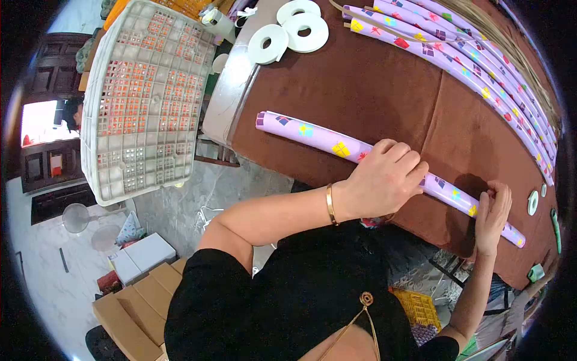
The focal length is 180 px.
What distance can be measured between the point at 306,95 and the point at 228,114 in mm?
148

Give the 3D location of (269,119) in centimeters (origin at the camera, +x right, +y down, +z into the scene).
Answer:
(-2.8, -9.1, 26.8)

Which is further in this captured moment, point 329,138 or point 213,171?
point 213,171

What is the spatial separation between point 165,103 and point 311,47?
514 mm

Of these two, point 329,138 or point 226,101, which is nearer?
point 329,138

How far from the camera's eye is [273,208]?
0.866ft

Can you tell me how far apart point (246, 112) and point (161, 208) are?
1960mm

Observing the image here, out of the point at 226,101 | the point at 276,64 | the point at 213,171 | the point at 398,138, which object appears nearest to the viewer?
the point at 398,138

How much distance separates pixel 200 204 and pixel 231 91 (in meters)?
1.305

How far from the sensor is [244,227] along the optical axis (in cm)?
27.3

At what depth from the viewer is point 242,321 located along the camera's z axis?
283 millimetres

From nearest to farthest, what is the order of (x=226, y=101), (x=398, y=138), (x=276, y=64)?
1. (x=398, y=138)
2. (x=276, y=64)
3. (x=226, y=101)

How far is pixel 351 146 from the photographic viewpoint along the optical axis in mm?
238

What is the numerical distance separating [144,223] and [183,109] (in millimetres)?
2175

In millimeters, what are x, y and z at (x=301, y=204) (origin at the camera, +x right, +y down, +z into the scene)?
(18, 34, 254)

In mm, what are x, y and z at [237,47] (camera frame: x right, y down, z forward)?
(-102, -266, 289)

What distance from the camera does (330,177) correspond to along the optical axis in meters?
0.282

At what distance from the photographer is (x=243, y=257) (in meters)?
0.250

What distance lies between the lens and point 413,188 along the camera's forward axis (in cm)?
19.3

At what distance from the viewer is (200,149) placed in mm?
1279

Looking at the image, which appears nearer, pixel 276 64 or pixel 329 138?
pixel 329 138

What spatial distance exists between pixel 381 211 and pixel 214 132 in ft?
1.043

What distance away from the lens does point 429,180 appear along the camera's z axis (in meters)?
0.208
